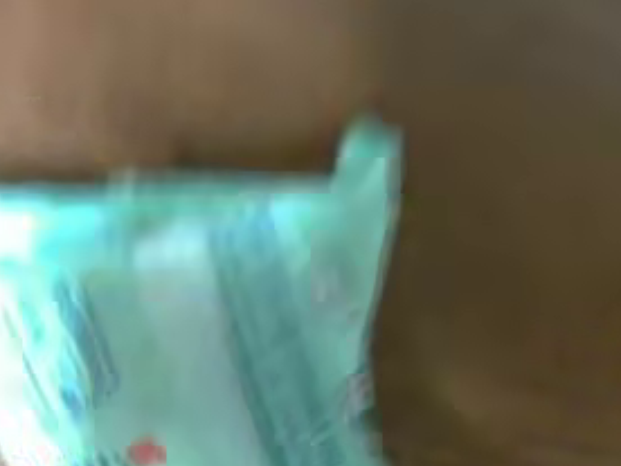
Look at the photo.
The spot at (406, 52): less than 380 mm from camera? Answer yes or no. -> Yes.
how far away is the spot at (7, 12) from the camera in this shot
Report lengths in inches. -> About 5.7 in.
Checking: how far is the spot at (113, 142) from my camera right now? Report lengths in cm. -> About 14.7 cm.
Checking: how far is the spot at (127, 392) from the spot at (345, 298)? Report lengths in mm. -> About 43 mm.
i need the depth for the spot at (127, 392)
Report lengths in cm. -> About 12.9 cm.
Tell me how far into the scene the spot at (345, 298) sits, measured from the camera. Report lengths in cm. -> About 14.0 cm.
